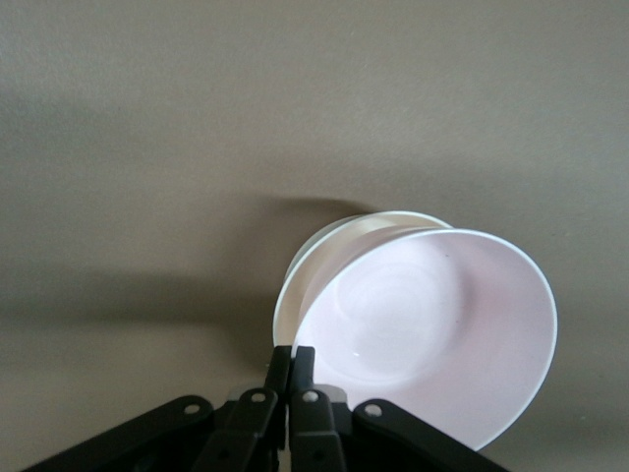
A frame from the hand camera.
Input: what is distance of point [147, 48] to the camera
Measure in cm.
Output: roughly 17.9cm
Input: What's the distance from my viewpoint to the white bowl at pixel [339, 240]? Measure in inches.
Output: roughly 8.3in
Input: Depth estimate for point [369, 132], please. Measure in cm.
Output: roughly 21.2cm
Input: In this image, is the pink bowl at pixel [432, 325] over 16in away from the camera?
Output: no
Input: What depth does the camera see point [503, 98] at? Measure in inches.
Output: roughly 8.8in
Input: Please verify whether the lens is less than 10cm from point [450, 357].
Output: no
